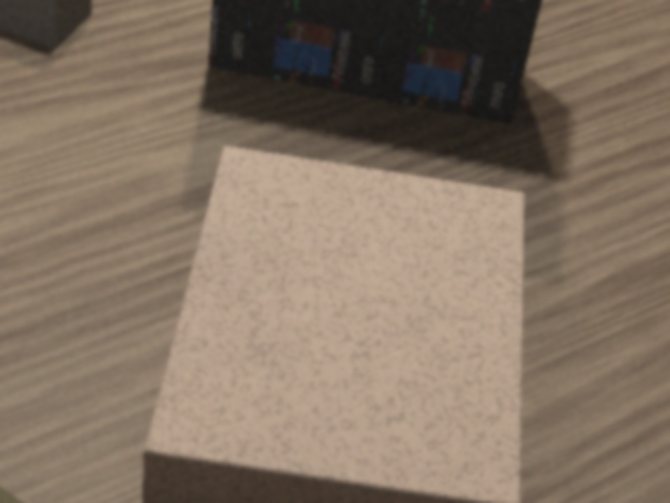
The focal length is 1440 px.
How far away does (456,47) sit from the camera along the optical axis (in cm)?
78.2

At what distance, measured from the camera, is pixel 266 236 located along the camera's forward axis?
0.662 meters

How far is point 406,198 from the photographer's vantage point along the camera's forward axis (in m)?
0.691

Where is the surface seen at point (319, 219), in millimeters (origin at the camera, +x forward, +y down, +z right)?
(674, -15, -7)

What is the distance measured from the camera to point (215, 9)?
0.790 meters

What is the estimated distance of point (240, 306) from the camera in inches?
24.75

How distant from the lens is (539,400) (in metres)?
0.668

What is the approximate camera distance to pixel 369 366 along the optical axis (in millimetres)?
612

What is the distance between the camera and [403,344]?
62.3 cm

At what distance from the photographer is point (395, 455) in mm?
580
